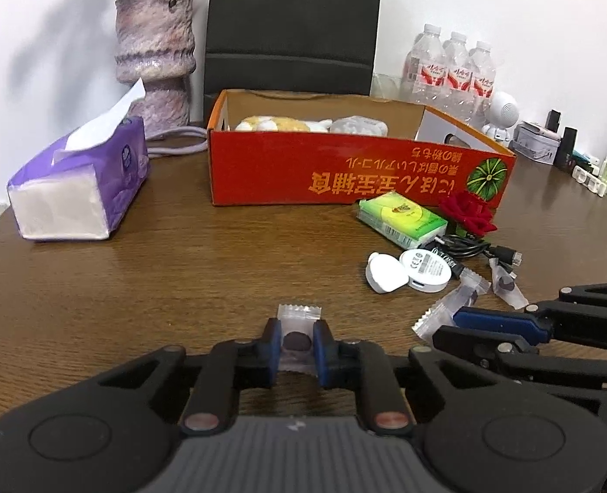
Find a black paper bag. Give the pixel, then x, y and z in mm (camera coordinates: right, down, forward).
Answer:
[292,21], at (-15, -327, 389)

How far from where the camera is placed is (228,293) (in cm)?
20.0

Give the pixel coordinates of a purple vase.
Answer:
(155,60)

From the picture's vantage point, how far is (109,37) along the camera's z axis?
42.7 centimetres

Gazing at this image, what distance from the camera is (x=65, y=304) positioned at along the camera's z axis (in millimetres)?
172

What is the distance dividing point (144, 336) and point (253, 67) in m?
0.404

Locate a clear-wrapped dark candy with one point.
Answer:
[298, 340]

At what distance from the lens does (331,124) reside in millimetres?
366

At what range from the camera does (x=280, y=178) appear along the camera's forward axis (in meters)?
0.276

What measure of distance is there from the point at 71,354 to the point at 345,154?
0.254 meters

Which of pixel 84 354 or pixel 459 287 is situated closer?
pixel 84 354

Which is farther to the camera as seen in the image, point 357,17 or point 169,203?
point 357,17

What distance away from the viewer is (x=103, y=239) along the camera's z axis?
0.230 m

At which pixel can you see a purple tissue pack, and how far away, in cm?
(79, 190), 20.0 cm

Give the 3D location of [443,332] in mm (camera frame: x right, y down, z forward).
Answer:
(73, 45, 154)

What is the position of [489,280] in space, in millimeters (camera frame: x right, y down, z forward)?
(147, 27, 227)

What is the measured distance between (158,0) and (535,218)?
23.11 inches

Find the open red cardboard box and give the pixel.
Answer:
(344, 173)

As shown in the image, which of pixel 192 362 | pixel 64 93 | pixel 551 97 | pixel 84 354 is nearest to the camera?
pixel 192 362

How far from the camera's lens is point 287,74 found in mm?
432

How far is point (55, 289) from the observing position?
0.181 meters

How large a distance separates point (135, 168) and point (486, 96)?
0.636m
